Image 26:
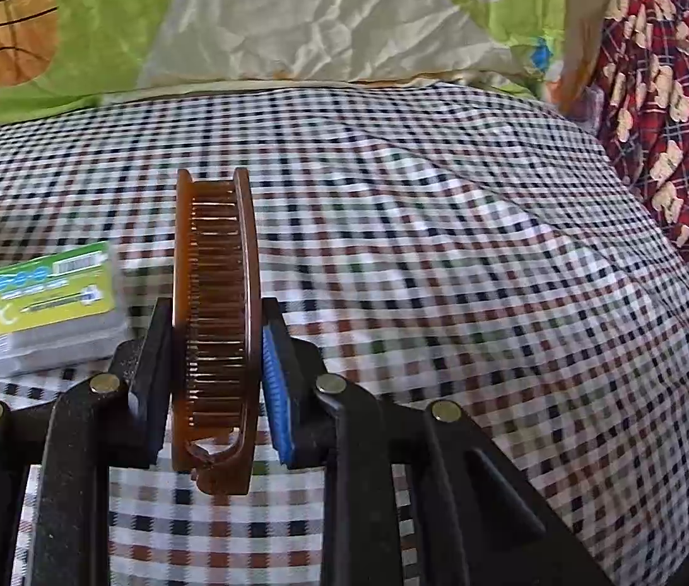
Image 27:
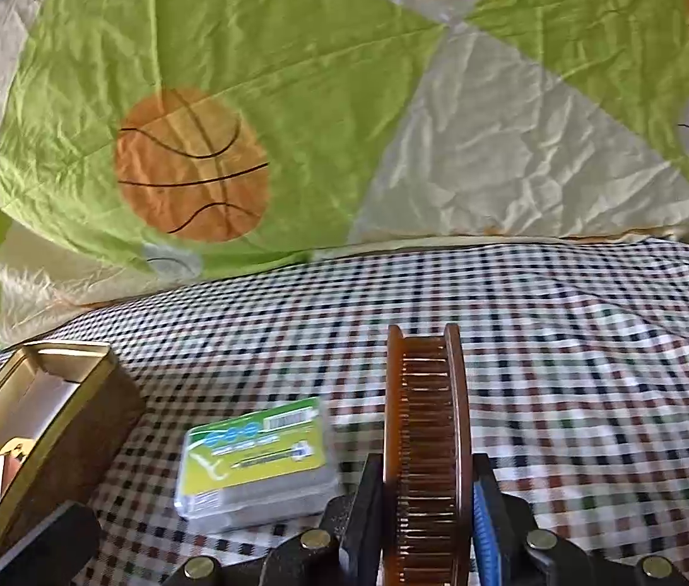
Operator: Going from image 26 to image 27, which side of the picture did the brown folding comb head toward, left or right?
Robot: right
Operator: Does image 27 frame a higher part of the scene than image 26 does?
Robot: yes
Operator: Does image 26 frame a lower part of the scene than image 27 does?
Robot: yes
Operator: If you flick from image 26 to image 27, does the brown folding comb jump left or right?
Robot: right
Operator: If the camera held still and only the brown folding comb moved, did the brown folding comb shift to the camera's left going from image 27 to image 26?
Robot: yes
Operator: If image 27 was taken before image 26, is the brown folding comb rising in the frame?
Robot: yes
